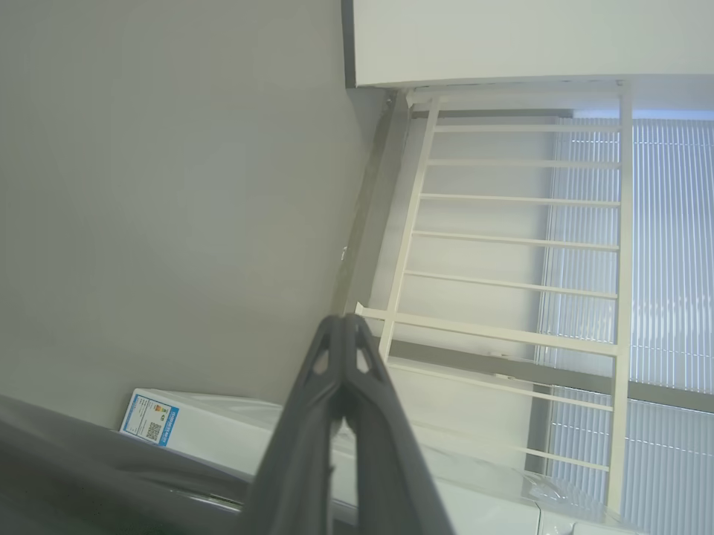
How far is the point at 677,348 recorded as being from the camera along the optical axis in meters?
1.066

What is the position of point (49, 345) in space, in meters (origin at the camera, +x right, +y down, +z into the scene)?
(-0.434, 0.111, 0.496)

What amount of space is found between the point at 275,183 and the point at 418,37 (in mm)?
645

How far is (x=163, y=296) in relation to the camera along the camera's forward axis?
66.3 cm

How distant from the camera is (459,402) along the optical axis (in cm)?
118.8

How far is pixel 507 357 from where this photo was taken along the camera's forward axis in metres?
1.178

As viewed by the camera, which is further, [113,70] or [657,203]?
[657,203]

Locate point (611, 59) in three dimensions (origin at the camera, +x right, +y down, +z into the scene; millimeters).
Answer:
(674, -550, 932)

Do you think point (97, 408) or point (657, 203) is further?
point (657, 203)

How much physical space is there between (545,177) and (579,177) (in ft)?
0.345

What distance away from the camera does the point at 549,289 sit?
46.06 inches

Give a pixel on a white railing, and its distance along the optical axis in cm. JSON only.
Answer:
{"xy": [509, 245], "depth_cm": 124.6}

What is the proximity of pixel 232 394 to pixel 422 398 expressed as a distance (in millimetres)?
644

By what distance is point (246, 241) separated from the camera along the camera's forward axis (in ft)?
2.791

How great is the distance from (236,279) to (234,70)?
17.97 inches

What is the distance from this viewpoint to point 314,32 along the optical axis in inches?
40.53

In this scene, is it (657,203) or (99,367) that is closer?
(99,367)

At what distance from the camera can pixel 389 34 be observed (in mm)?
1106
